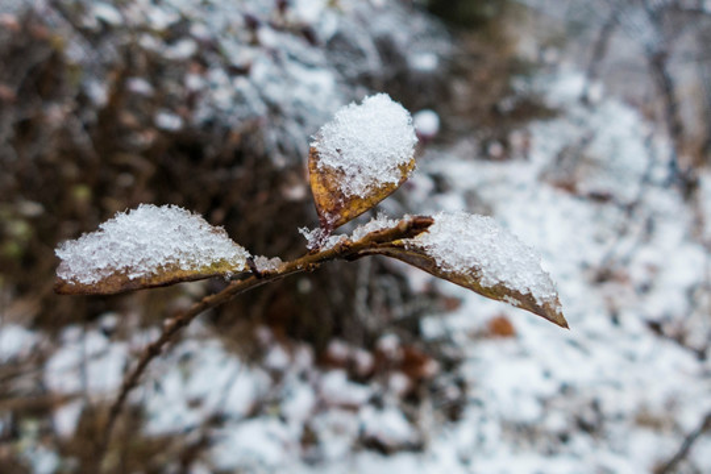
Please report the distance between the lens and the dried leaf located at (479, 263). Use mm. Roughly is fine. 109
